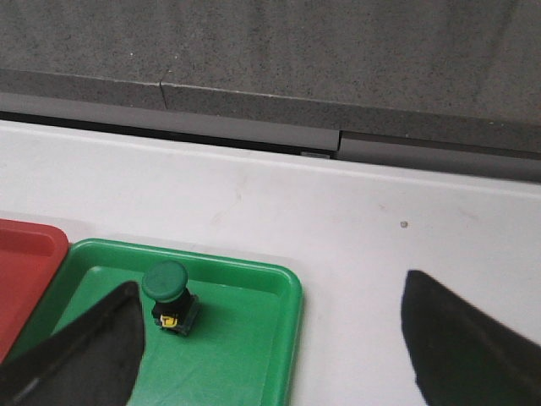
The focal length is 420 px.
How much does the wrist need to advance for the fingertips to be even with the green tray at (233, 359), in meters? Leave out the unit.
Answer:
0.21
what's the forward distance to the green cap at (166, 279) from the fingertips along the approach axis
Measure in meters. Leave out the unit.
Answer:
0.21
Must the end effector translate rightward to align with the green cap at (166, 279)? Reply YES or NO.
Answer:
NO
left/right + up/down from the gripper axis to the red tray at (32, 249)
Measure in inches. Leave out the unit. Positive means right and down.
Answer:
[-10, 6]
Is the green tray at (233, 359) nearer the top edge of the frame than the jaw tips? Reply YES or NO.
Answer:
NO
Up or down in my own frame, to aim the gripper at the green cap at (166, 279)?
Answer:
down
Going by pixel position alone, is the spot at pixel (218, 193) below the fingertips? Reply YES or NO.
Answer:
NO
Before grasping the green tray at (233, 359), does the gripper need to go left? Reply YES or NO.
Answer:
YES
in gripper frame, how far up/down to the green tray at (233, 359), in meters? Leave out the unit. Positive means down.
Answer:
0.21
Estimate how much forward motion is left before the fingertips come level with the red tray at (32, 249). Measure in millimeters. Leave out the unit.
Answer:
306
